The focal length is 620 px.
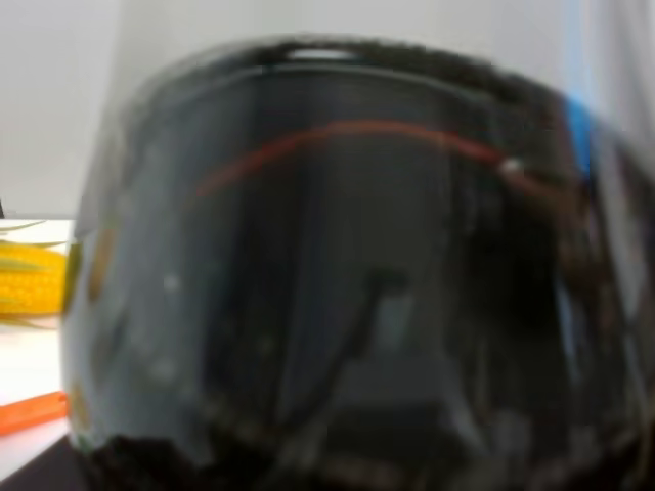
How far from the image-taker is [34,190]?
0.397 meters

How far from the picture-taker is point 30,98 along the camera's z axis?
35.9cm

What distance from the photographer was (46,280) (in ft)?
1.224

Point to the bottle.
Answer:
(338,307)

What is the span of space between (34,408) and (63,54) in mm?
193

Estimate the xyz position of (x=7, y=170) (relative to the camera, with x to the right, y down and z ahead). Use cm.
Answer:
(-19.5, -4.6, 38.2)

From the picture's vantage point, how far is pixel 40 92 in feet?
1.181

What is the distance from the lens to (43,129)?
372 mm

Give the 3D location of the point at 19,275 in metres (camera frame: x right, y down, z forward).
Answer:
(-0.179, 0.017, 0.364)

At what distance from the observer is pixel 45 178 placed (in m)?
0.393

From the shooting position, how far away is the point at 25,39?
0.342 m

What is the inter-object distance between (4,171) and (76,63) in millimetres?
82

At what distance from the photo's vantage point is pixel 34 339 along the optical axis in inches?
13.96
